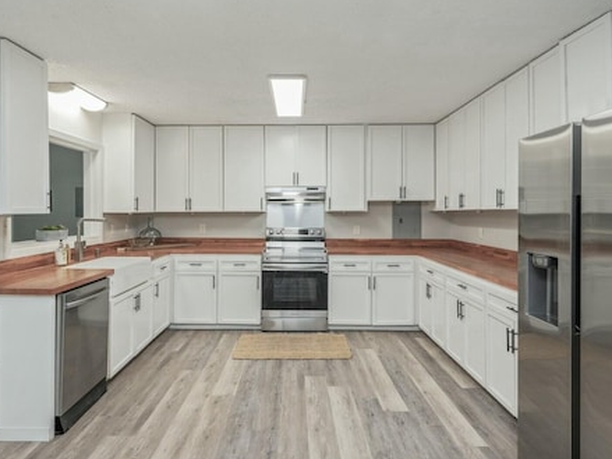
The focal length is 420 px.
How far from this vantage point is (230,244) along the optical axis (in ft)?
17.2

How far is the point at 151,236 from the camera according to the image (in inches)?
197

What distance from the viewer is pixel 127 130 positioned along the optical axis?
4.34 m

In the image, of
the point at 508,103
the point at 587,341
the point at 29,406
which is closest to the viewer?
the point at 587,341

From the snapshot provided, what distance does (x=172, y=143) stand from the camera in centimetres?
492

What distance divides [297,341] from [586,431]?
286 cm

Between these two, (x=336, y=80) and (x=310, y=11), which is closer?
(x=310, y=11)

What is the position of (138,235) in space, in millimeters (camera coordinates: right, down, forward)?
(-2115, 63, 5199)

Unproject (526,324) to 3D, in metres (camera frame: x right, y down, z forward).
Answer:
(1.08, 0.46, 2.11)

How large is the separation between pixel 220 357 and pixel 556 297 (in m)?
2.81

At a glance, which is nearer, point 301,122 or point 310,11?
point 310,11

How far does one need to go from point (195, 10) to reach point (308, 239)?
3.36m

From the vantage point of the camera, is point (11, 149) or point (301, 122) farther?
point (301, 122)

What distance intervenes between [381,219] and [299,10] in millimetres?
3545

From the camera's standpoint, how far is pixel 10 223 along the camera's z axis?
2.97 m

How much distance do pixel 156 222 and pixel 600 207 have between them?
4812mm

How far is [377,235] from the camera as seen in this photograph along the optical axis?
17.5ft

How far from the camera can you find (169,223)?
17.5ft

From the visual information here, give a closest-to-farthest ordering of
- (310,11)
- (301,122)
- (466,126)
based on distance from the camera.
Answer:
(310,11) < (466,126) < (301,122)

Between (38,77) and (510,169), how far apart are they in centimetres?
341

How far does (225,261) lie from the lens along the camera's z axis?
15.2 ft

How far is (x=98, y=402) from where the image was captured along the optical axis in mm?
2952

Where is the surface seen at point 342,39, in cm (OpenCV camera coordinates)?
(21, -112, 243)
